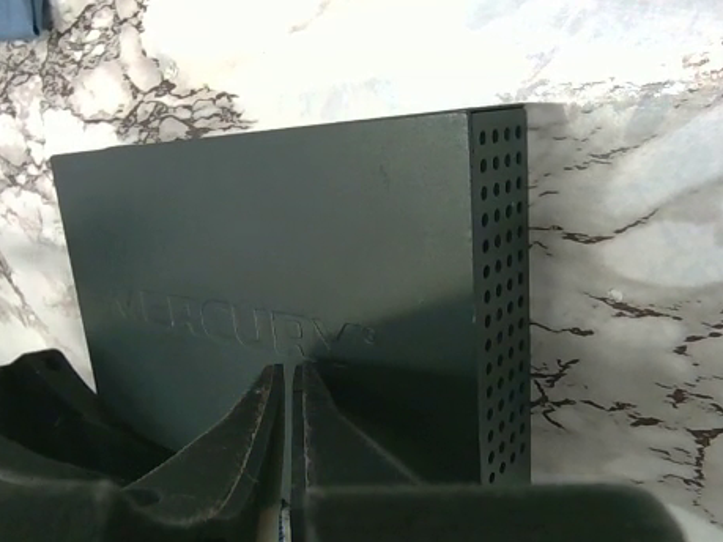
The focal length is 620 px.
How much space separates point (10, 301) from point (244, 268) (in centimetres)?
23.3

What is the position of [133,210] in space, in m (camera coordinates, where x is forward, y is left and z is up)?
(0.177, 0.067, 0.018)

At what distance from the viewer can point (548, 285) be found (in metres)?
0.135

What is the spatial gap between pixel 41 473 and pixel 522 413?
0.142 m

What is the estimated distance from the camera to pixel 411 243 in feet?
0.396

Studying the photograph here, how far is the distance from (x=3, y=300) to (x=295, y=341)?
0.833ft

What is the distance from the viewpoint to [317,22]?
155mm

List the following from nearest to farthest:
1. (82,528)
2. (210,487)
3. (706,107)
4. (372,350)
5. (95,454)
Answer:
(82,528), (210,487), (706,107), (372,350), (95,454)

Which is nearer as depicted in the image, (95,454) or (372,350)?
(372,350)

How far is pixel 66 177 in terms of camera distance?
19.6cm

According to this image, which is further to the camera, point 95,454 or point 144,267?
point 95,454

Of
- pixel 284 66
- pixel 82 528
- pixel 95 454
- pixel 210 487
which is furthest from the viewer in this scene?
pixel 95 454

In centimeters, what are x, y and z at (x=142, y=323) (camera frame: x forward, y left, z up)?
(19.1, 6.9, -1.7)

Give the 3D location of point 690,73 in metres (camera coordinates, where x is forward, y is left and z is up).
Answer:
(0.111, -0.056, 0.034)

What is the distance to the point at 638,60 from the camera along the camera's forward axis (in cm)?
11.5

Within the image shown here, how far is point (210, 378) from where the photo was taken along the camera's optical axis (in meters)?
0.175

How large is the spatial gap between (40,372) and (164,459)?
2.76 inches

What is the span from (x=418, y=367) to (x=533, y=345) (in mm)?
30

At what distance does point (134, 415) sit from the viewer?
21.0 cm

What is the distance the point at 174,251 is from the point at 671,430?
12.8 centimetres

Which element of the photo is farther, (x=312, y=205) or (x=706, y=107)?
(x=312, y=205)

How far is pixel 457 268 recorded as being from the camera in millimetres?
116

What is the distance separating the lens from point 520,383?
0.447 ft
